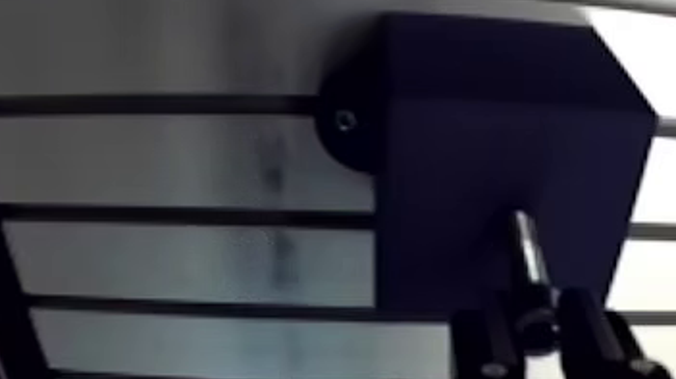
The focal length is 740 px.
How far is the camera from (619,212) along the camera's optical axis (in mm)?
203

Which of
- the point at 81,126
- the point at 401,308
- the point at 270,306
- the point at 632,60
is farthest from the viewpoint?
the point at 270,306

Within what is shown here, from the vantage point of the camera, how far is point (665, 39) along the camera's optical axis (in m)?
0.25

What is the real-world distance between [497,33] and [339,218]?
0.10 meters

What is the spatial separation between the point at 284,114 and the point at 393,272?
0.08m

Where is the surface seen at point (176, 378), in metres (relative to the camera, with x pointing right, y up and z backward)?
(-0.081, -0.092, -0.353)

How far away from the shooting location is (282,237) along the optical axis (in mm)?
299

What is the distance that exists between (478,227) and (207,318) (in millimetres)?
160

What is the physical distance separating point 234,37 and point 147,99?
0.04m

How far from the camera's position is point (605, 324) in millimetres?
150

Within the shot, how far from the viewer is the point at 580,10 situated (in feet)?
0.79

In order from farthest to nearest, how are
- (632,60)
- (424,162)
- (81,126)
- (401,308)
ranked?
(81,126) > (632,60) > (401,308) > (424,162)

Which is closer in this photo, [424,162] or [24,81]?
[424,162]

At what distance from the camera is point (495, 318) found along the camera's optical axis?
15.6 centimetres

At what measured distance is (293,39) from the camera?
9.99 inches

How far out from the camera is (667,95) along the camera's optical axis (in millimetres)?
258

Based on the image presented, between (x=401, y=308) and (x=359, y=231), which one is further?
(x=359, y=231)

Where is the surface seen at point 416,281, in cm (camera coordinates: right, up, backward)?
(2.3, -2.8, -21.9)

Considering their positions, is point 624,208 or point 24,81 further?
point 24,81

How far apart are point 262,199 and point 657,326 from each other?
19.3cm

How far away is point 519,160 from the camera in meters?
0.20

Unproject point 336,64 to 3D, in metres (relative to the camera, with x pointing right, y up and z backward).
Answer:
(-0.001, 0.044, -0.257)

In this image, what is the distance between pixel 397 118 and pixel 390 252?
4.4 centimetres
